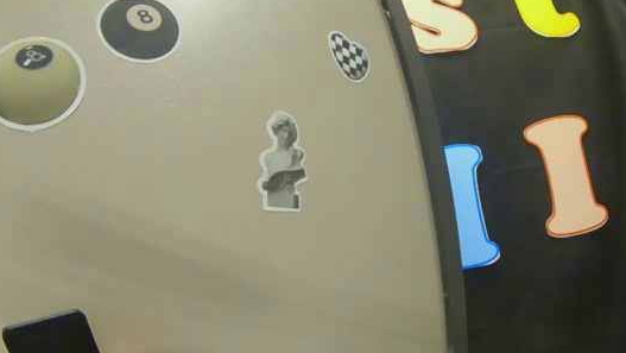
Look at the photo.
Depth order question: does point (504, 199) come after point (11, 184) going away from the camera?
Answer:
Yes
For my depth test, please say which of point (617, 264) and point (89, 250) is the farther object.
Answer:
Point (617, 264) is deeper.
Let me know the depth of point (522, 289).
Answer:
The camera is 0.736 m from point (522, 289).
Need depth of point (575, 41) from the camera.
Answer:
Somewhere near 0.771 m.
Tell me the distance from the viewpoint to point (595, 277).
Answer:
Roughly 0.690 m from the viewpoint.
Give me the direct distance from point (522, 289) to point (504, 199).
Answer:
I get 0.239 m.
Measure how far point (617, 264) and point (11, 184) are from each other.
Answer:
Estimated: 1.049 m.
